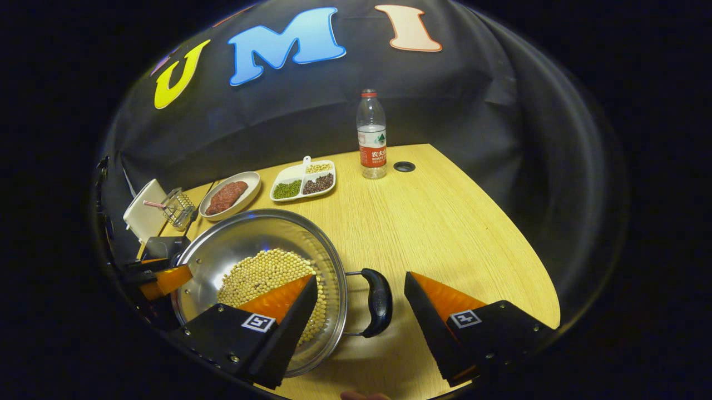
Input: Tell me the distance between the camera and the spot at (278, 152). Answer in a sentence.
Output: The depth of the spot at (278, 152) is 19.4 inches.
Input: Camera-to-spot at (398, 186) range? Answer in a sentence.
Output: Seen from the camera, the spot at (398, 186) lies at a depth of 14.8 inches.
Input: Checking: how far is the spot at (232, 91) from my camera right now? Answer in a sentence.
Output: From the viewpoint of this photo, the spot at (232, 91) is 12.3 inches away.
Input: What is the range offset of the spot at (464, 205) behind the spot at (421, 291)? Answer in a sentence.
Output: The front-to-back separation from the spot at (421, 291) back to the spot at (464, 205) is 7.8 inches.
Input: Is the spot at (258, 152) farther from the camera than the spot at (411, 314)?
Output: Yes.
